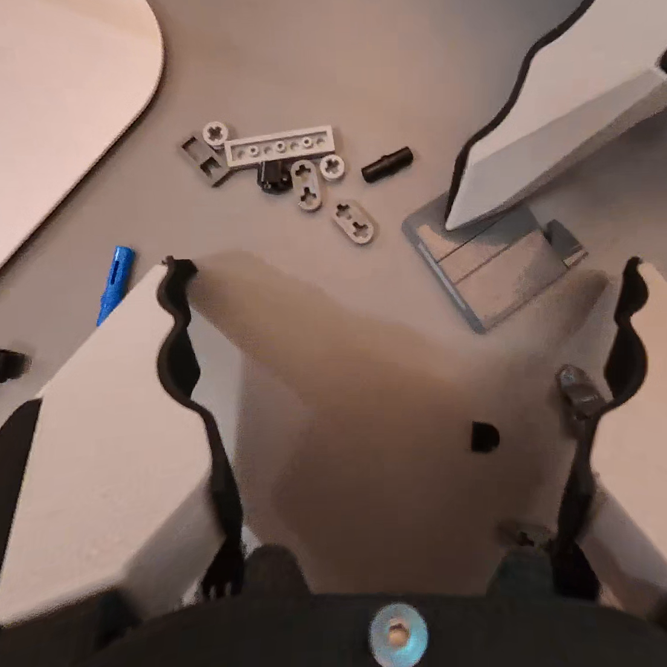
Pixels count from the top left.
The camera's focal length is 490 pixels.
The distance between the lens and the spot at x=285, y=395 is 6 inches.
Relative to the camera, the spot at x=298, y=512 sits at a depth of 6 inches.
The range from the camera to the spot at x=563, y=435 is 6 inches.
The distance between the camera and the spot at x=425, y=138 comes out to 6 inches.
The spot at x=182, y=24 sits 6 inches from the camera.
